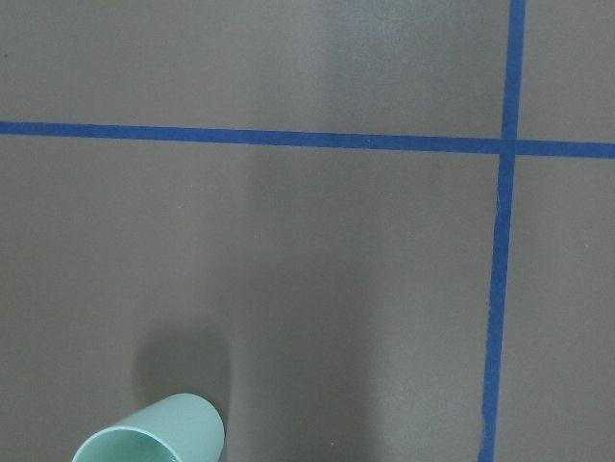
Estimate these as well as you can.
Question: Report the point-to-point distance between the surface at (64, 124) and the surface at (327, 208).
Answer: 0.21 m

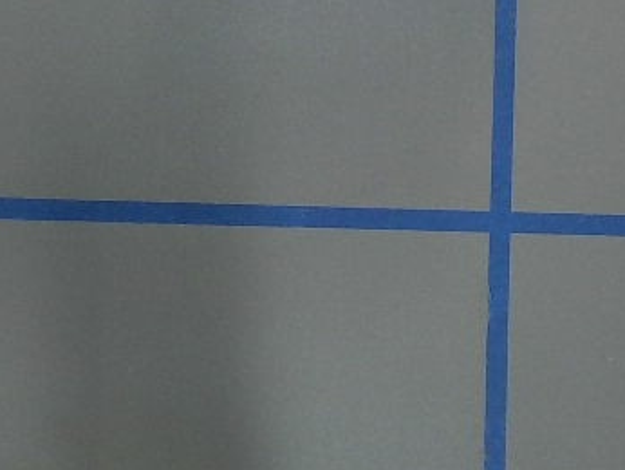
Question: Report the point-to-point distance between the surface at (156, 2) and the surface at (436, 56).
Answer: 0.13 m

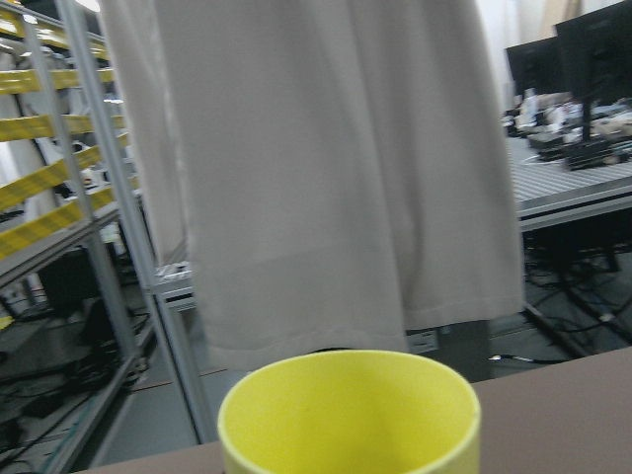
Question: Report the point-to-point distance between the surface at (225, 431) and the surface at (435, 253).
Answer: 0.51 m

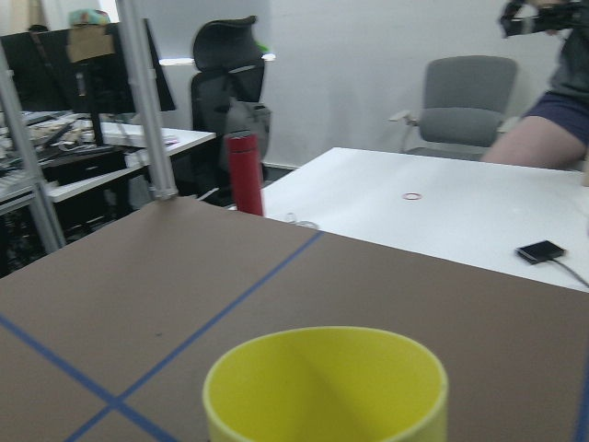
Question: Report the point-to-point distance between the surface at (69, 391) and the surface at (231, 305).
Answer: 0.21 m

